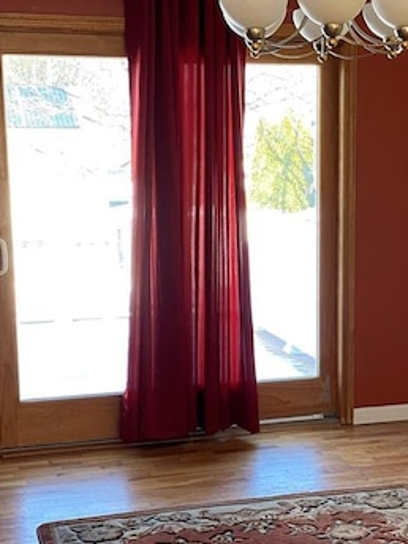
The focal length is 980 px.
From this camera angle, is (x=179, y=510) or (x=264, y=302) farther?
(x=264, y=302)

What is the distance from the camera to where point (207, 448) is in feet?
16.7

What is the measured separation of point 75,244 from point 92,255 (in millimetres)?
103

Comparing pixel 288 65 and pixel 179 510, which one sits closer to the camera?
pixel 179 510

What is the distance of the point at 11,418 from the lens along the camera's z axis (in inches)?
201

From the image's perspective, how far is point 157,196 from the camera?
16.4 feet

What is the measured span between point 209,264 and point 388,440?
4.40 feet

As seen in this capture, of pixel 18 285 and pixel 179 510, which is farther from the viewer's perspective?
pixel 18 285

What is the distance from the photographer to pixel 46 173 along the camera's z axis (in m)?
5.03

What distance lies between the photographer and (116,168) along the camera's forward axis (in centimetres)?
508

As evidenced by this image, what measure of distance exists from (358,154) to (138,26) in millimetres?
1349

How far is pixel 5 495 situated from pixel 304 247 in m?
2.06

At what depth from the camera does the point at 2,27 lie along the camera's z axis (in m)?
4.87

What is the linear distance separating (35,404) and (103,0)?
6.75ft

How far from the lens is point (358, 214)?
17.6 ft

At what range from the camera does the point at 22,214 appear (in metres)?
5.04

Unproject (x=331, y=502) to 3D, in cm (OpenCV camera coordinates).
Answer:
(56, 101, 425)

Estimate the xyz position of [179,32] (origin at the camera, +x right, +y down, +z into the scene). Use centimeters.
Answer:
(-12, -119, 496)

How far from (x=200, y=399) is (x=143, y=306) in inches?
23.9

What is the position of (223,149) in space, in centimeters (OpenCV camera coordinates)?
(10, -62, 503)

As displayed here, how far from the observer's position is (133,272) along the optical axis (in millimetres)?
5017
